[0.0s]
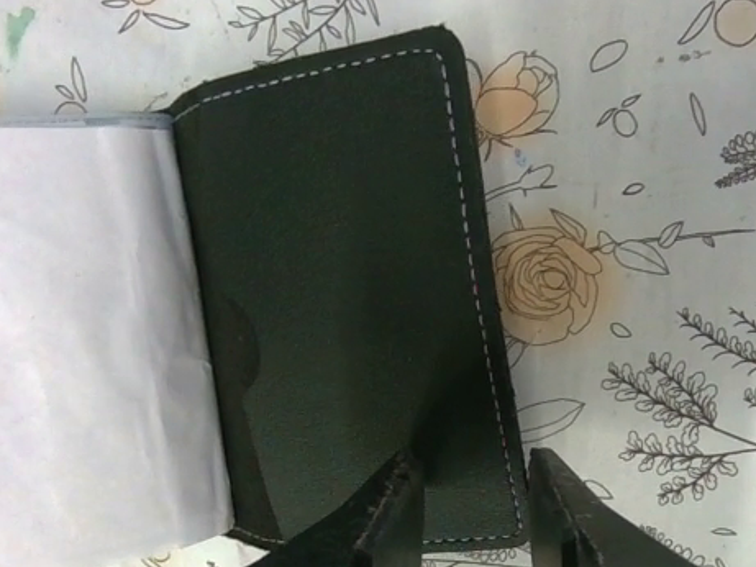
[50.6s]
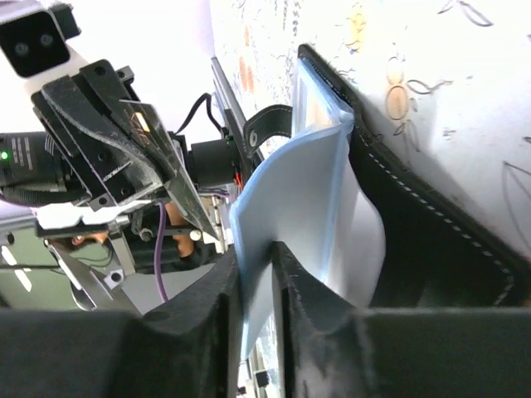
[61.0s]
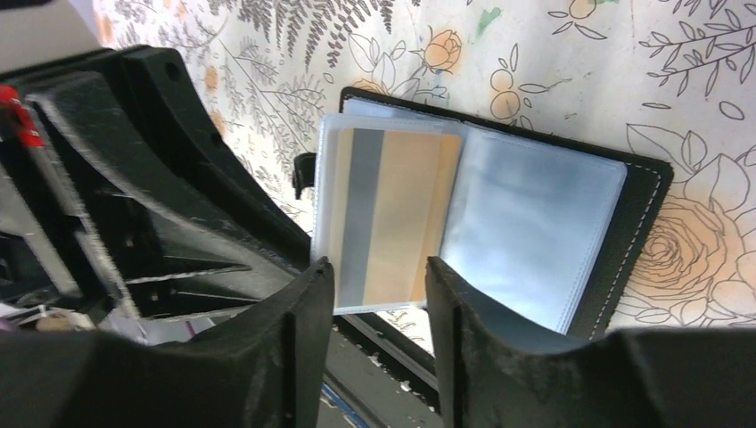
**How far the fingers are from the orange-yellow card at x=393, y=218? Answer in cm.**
It measures 3 centimeters.

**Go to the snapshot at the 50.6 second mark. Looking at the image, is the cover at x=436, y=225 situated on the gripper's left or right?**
My answer: right.

